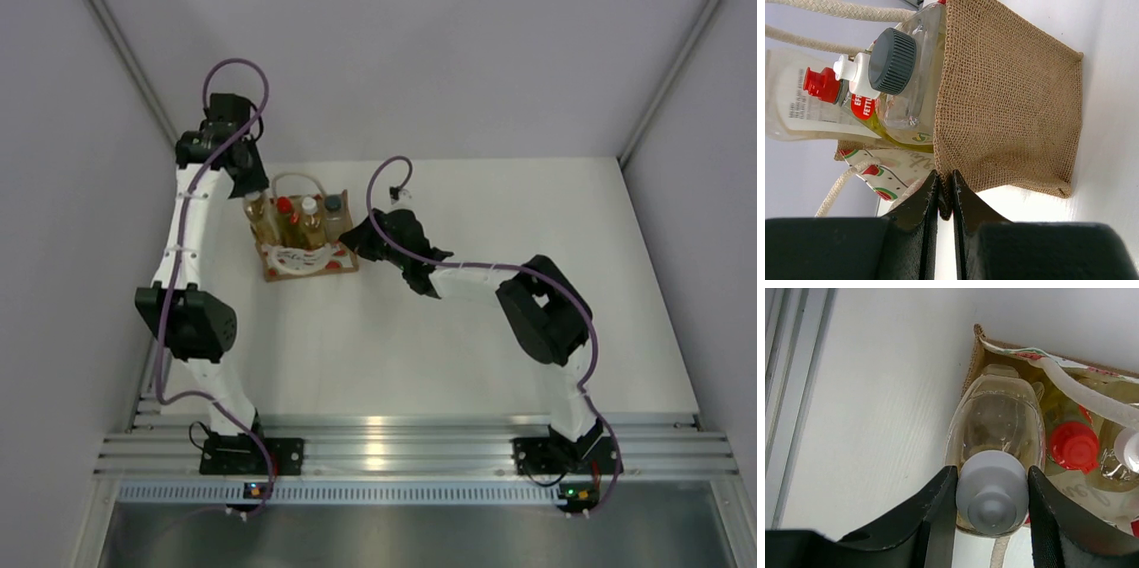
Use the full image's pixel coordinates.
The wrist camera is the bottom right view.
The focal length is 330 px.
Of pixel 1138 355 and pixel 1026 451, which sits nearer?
pixel 1026 451

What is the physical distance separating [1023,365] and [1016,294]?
0.512 ft

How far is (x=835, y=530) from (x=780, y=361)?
0.221 m

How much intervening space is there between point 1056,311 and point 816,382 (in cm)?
29.4

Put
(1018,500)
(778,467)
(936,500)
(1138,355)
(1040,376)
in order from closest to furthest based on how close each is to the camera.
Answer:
(936,500) → (1018,500) → (1040,376) → (1138,355) → (778,467)

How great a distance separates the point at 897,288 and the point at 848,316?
0.216 ft

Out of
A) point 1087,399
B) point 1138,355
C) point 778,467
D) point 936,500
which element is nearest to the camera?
point 936,500

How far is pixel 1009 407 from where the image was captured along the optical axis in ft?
0.545

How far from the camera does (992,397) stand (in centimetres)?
16.9

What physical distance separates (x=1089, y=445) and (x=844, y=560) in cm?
17.0

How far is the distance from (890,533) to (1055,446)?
144mm

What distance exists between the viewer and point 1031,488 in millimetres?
126

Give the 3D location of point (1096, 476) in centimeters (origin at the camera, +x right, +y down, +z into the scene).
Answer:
(11.5, 3.9, 25.0)

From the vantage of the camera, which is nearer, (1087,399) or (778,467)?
(1087,399)

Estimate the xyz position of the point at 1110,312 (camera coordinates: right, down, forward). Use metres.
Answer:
(0.179, -0.132, 0.355)

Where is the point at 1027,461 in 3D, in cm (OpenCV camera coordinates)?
(3.7, 1.7, 16.1)

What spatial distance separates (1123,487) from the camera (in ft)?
0.810

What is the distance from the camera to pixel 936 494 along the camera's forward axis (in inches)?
4.18

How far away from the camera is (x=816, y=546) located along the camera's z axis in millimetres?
37

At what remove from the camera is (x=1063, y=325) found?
364 millimetres

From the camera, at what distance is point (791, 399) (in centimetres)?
42.1

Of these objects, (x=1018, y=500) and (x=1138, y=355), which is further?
(x=1138, y=355)

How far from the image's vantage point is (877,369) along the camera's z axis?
1.312 ft
